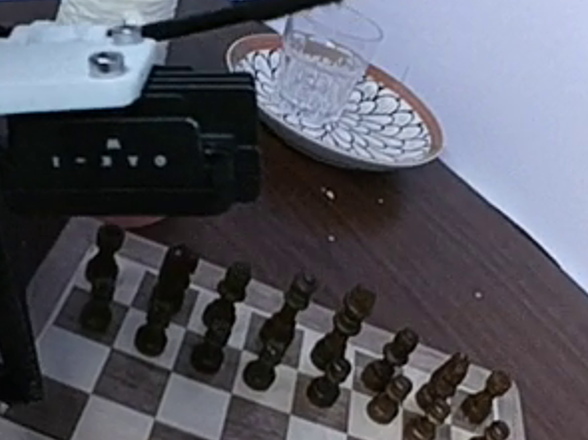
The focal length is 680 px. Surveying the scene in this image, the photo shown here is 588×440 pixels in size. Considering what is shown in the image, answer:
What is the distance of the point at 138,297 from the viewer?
0.339 metres

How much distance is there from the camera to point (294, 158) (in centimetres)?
55.4

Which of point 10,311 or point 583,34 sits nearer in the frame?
point 10,311

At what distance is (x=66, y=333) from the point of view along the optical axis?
30.2cm

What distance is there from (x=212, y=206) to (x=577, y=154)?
54.4 cm

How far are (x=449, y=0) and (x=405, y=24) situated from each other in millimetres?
57

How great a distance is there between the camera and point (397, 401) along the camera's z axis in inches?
12.87

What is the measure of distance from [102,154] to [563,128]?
560 mm

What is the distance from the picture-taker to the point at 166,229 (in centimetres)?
42.3

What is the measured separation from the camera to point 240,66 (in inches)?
23.34

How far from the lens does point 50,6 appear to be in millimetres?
625

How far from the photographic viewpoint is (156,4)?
19.68 inches

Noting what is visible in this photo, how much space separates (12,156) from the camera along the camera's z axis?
116mm

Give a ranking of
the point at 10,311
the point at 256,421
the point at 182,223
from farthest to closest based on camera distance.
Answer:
the point at 182,223 > the point at 256,421 > the point at 10,311

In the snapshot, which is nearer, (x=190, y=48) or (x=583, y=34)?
(x=583, y=34)

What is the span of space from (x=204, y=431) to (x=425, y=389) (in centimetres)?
12.8

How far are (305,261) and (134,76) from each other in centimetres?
34.4

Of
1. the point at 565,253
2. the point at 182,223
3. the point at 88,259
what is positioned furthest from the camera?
the point at 565,253

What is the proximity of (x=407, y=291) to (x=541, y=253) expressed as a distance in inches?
7.71

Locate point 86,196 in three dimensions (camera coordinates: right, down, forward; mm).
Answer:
(-38, -5, 121)

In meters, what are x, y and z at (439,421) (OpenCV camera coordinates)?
(0.074, 0.098, 0.322)

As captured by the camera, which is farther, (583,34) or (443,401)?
(583,34)

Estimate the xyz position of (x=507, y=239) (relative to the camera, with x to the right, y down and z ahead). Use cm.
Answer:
(19.3, 1.6, 59.2)
